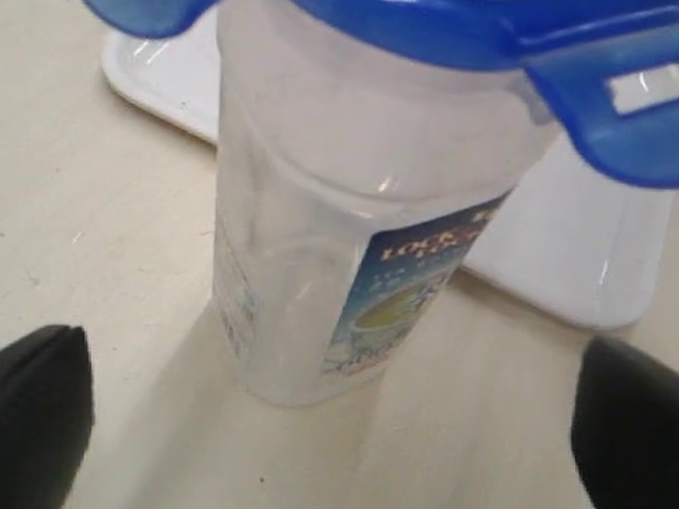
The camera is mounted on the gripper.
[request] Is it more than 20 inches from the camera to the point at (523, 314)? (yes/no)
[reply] no
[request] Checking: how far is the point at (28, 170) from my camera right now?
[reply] around 10.7 inches
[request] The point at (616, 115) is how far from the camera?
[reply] around 3.6 inches
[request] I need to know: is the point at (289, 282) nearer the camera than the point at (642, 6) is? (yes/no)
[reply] no
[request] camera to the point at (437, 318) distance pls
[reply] around 10.5 inches
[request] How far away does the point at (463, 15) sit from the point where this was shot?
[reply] around 3.7 inches
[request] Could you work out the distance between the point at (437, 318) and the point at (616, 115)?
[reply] around 7.2 inches
